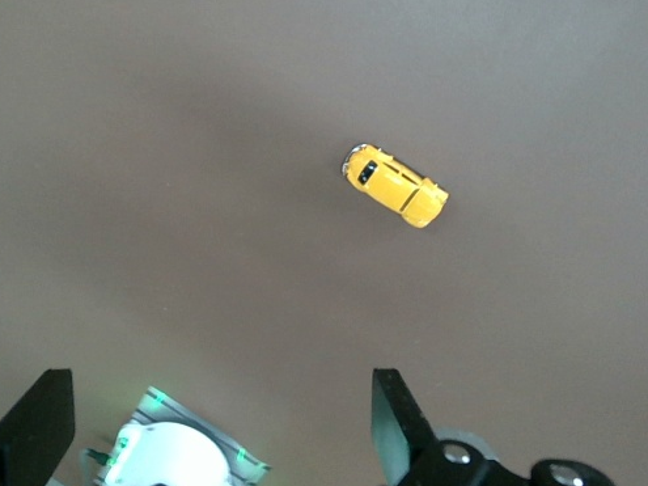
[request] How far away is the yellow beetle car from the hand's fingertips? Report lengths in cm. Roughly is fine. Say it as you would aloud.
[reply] thirty-seven centimetres
